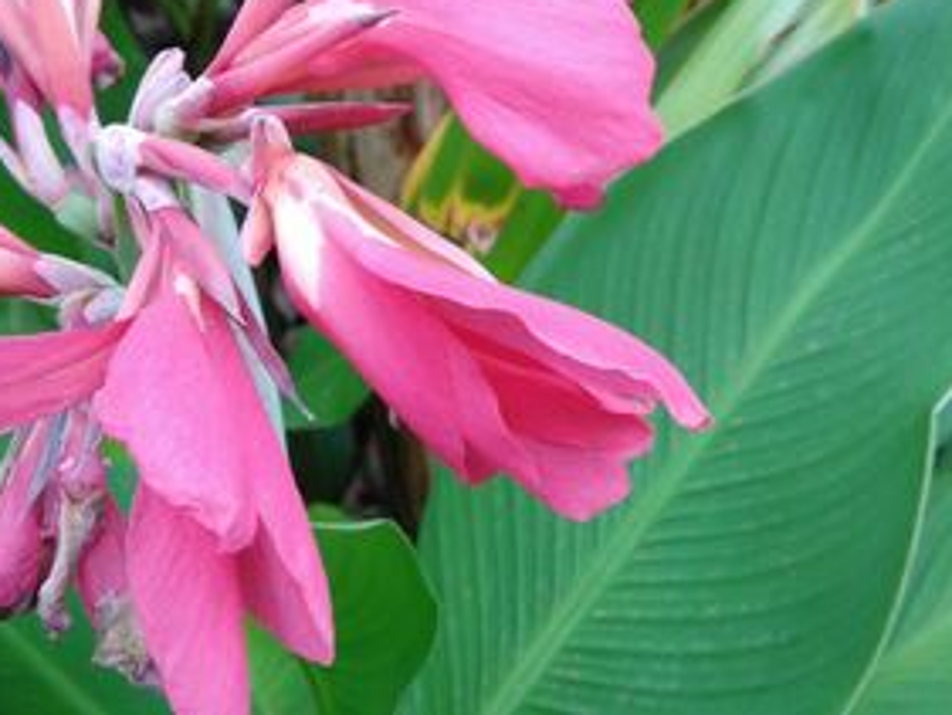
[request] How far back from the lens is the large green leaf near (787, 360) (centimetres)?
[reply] I'd say 76.3cm.
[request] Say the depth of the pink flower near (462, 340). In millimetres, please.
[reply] It's 450mm away.
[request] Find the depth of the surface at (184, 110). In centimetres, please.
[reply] 48.9cm.
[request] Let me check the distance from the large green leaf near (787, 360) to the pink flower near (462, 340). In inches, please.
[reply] 12.9in or so.
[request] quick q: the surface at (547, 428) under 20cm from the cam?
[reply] no
